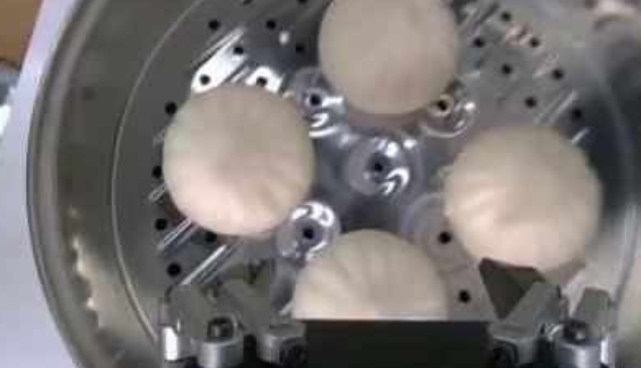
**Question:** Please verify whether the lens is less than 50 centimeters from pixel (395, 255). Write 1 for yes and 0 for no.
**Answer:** 1

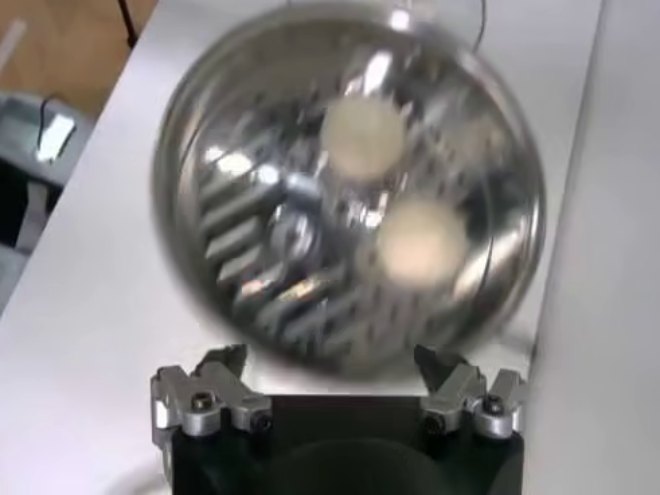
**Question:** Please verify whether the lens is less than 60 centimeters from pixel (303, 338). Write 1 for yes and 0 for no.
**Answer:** 1

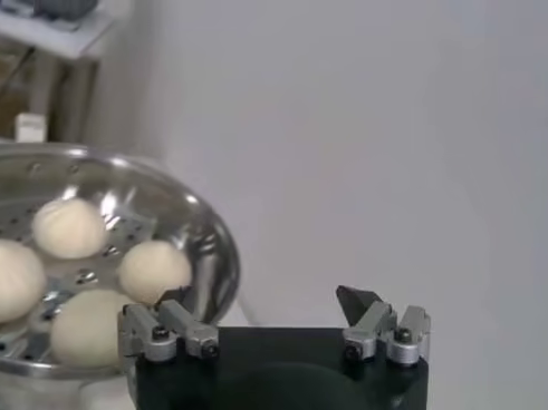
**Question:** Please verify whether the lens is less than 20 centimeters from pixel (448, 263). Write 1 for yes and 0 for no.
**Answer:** 0

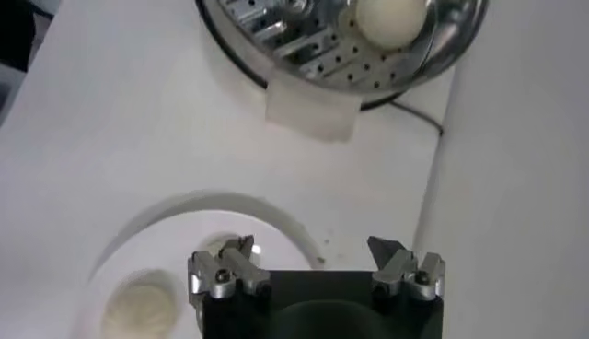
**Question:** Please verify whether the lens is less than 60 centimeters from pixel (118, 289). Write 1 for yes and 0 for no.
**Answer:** 1

